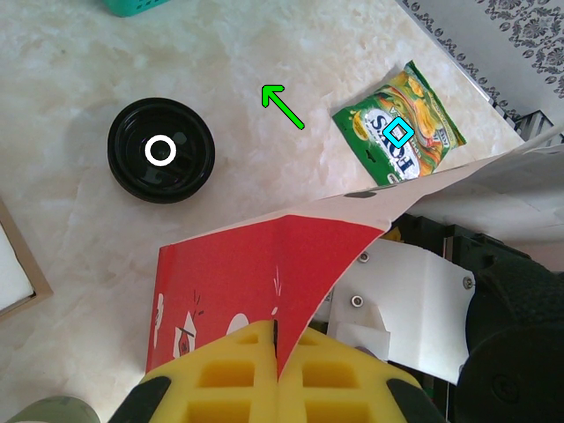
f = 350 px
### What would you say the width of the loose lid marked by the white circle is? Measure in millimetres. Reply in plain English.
The loose lid marked by the white circle: about 89mm.

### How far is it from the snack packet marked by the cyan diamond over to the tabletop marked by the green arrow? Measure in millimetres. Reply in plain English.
Roughly 168mm.

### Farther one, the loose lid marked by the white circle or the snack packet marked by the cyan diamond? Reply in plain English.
The snack packet is the more distant one.

